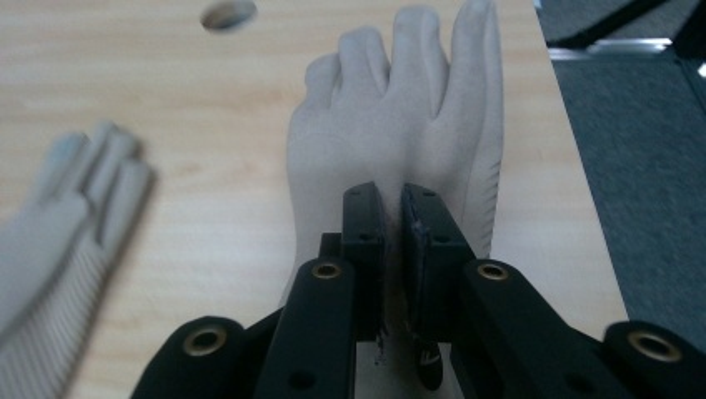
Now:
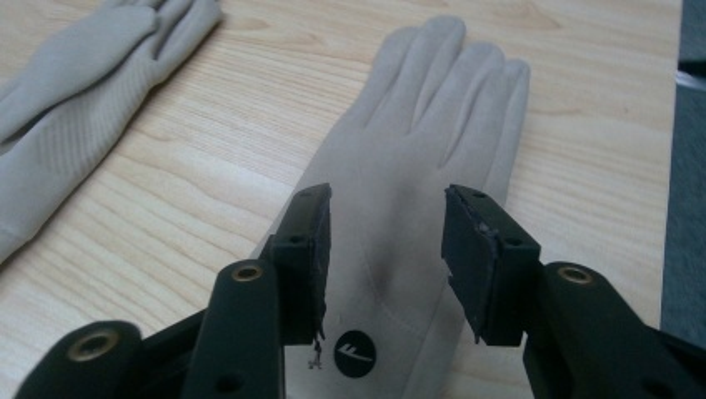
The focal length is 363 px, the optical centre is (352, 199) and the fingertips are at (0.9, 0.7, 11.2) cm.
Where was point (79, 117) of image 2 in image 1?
[35, 336]
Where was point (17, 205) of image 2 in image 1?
out of view
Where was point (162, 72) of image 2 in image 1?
[110, 253]
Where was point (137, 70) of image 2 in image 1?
[84, 263]
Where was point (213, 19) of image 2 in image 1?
[145, 178]
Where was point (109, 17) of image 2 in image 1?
[41, 223]
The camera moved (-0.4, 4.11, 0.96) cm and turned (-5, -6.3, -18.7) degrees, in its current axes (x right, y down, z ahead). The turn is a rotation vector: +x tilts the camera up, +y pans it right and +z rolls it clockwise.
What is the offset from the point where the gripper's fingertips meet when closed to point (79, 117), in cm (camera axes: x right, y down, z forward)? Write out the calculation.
Same point in image 1: (35, 336)
Lens distortion: small
With the camera's turn undone = (35, 336) rotated by (5, 6.3, 18.7) degrees = (84, 201)
Parallax in y = 201 - 117 = 84 px
Pixels from centre = 201 - 199 = 2 px
Depth = (focal length · move down - pixels from centre · move ahead) / parallax = (363 · 4.11 - 2 · 0.96) / 84 = (1491.93 - 1.92) / 84 = 1490.01 / 84 = 17.7 cm
Right of the camera ≈ -13.5 cm
Down from the camera ≈ -4.0 cm
Offset = (right, down, depth) - fingertips = (-13.5, -4.0, 17.7) - (0.9, 0.7, 11.2) = (-14.4, -4.7, 6.5) cm
Between the fingers? no
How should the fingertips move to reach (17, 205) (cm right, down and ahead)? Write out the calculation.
Same point in image 1: out of view, so can't triangulate
Depth by eye ≈ 16.1 cm
Right of the camera = (x - centre x) · depth / focal length = (17 - 352) · 16.1 / 363 = -14.9 cm
Down from the camera = (y - centre y) · depth / focal length = (205 - 199) · 16.1 / 363 = 0.3 cm
Offset = (right, down, depth) - fingertips = (-14.9, 0.3, 16.1) - (0.9, 0.7, 11.2) = (-15.8, -0.4, 4.9) cm
Between the fingers? no
